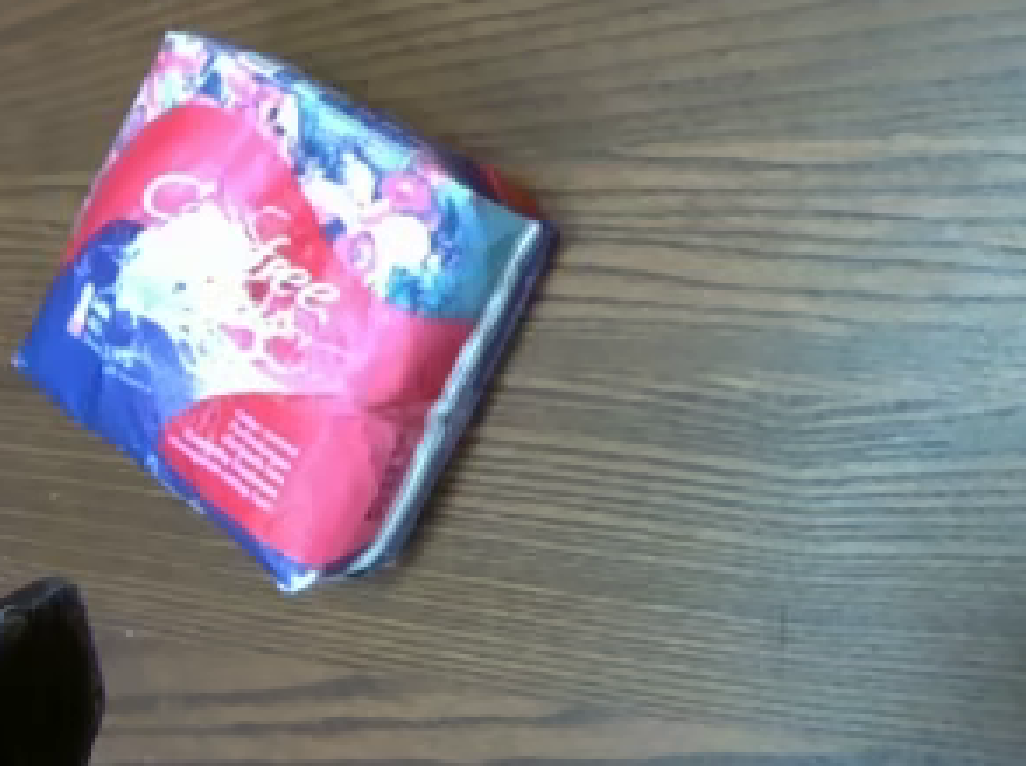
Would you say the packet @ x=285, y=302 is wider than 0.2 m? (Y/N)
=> N
